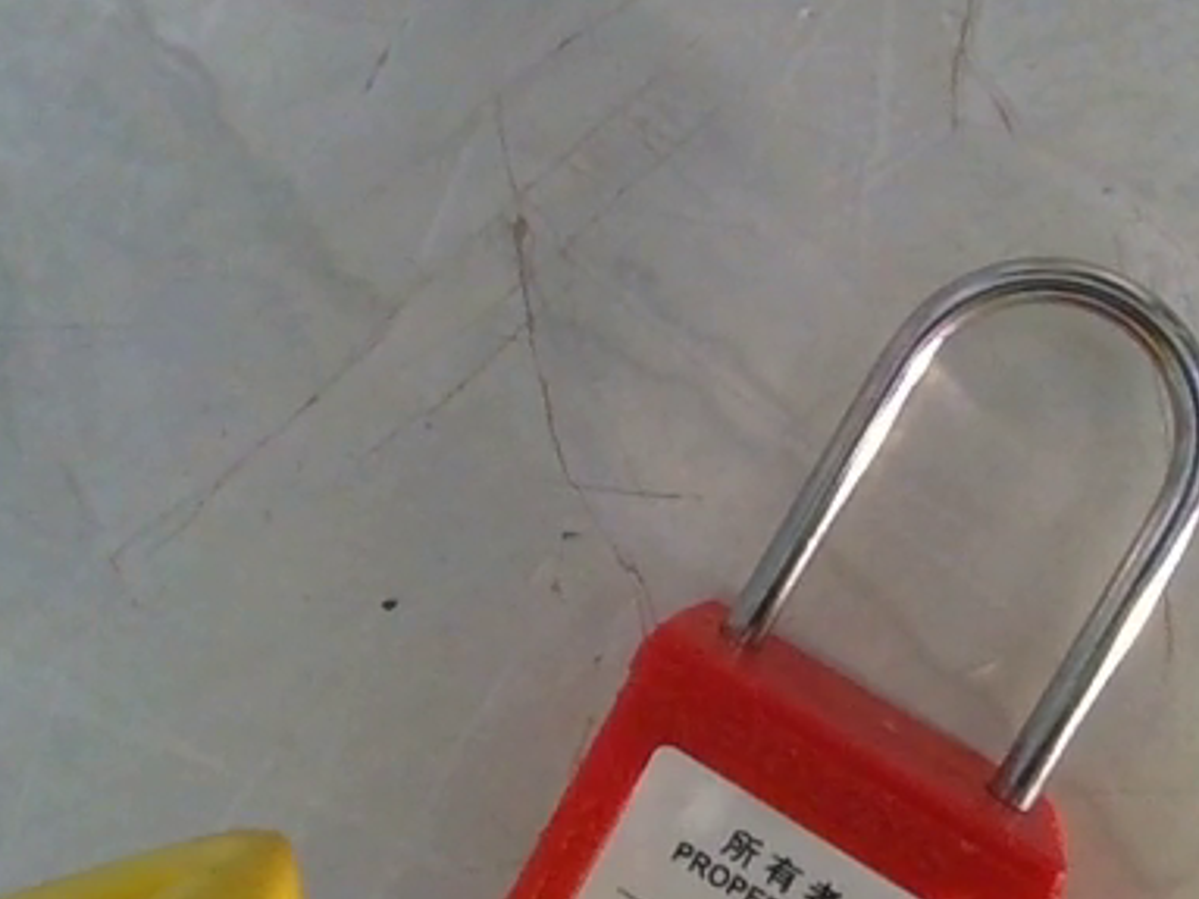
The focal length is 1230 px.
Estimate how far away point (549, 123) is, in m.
0.124
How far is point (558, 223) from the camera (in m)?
0.124
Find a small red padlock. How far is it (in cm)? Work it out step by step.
Pixel: (777, 897)
Opposite edges: (660, 625), (1063, 848)
Apparent size = √((1063 - 660)² + (848 - 625)²) = 461 px
Actual size ≈ 3.7 cm
Depth = focal length × actual size / apparent size = 1230 × 3.7 / 461 = 9.9 cm
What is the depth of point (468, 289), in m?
0.125
